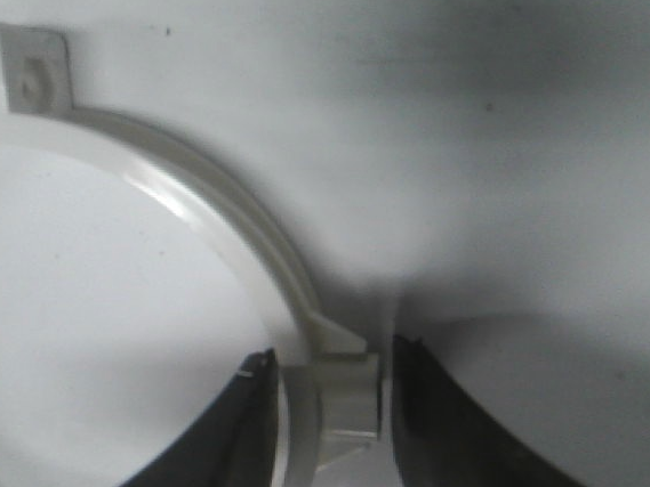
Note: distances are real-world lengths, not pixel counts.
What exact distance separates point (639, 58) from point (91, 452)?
0.15 metres

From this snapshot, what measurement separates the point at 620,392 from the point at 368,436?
0.06m

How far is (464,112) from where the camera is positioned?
0.370 ft

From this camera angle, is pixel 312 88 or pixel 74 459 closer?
pixel 312 88

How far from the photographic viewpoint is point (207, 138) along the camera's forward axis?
12.2 cm

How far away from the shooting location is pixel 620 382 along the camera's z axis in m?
0.12

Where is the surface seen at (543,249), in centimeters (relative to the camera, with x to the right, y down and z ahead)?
(4.5, 0.1, 11.7)

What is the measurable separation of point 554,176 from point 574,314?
0.03 m

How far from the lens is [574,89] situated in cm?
10.9

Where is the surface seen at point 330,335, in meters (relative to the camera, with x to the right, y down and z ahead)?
(0.001, 0.019, 0.115)

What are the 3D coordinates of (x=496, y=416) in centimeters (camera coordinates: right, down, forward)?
(3.8, 3.9, 12.7)

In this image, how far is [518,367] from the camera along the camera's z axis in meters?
0.12

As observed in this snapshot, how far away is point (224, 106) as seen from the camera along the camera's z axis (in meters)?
0.12

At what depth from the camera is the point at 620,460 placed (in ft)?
0.41

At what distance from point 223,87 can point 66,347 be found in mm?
75

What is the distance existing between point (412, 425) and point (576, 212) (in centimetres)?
5.4

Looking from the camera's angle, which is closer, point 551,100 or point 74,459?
point 551,100

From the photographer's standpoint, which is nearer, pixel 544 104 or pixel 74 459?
pixel 544 104

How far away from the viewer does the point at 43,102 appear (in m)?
0.11

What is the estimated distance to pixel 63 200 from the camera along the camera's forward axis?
0.429 feet
